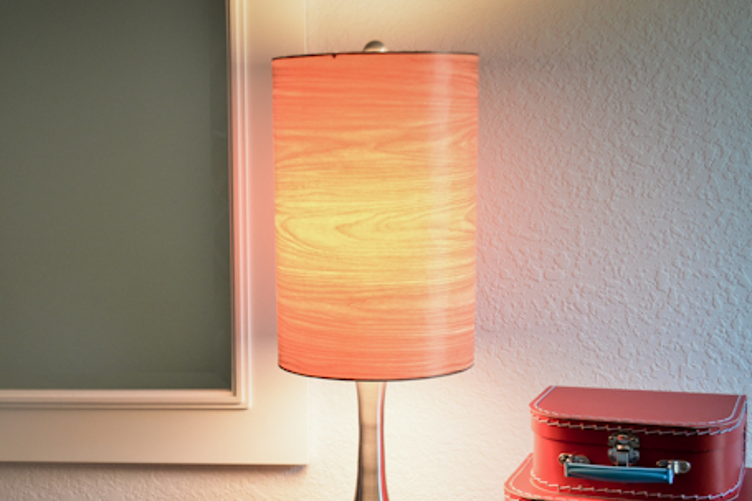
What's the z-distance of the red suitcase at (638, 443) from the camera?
approx. 4.5 feet
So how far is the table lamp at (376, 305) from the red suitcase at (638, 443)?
approx. 0.9 feet
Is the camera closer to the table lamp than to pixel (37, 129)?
yes
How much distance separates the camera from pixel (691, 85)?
approx. 5.0 feet
